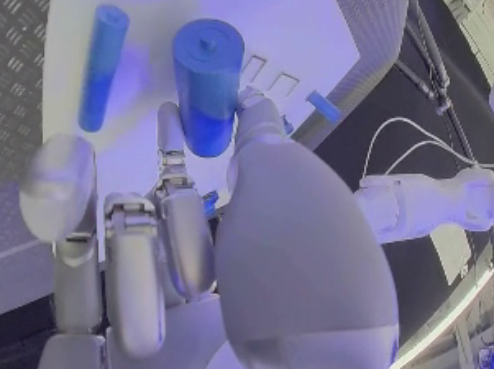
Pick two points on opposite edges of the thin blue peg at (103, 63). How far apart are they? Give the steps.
Actual size ≈ 5.0 cm
Opposite edges: (92, 132), (114, 6)
Size in pixels = √((114 − 92)² + (132 − 6)²) = 128 px
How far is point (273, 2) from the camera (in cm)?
12.5
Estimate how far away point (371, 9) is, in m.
0.201
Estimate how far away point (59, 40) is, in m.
0.071
